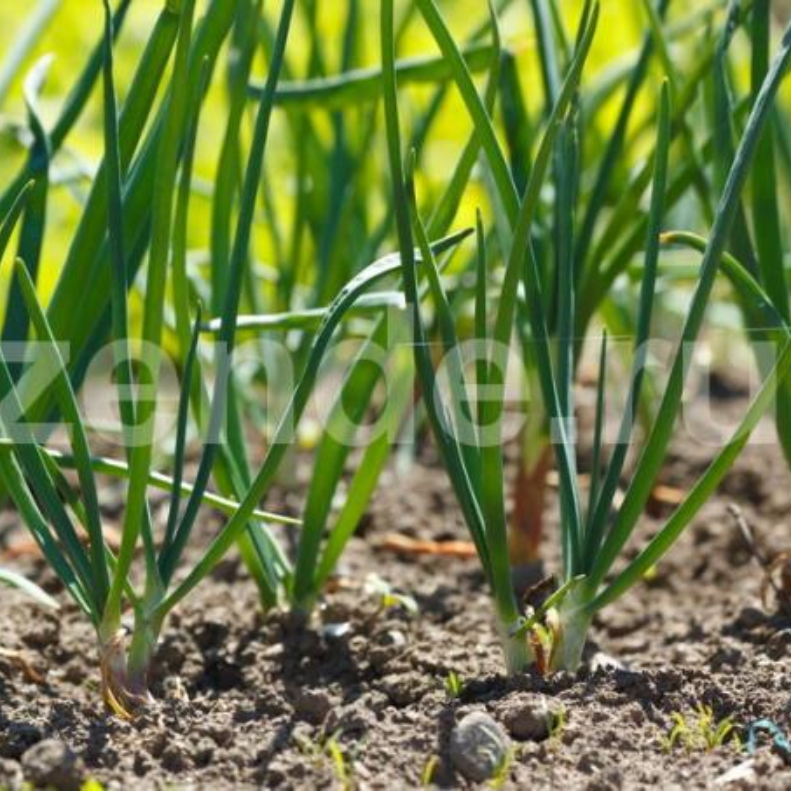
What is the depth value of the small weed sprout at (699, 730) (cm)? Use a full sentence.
From the viewpoint of this photo, the small weed sprout at (699, 730) is 85.9 cm away.
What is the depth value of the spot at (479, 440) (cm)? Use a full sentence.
From the viewpoint of this photo, the spot at (479, 440) is 89.9 cm away.
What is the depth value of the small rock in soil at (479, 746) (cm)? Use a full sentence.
From the viewpoint of this photo, the small rock in soil at (479, 746) is 83.6 cm away.
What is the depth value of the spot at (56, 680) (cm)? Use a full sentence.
From the viewpoint of this photo, the spot at (56, 680) is 98.9 cm away.
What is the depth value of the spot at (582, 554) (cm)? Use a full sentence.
From the viewpoint of this photo, the spot at (582, 554) is 90.5 cm away.
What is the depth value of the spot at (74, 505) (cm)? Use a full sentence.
From the viewpoint of this photo, the spot at (74, 505) is 91.0 cm away.
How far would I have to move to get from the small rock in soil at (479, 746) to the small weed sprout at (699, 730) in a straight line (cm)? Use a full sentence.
The straight-line distance between the small rock in soil at (479, 746) and the small weed sprout at (699, 730) is 8.3 cm.
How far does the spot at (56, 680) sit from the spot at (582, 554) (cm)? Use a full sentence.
A straight line from the spot at (582, 554) to the spot at (56, 680) would be 22.6 cm long.
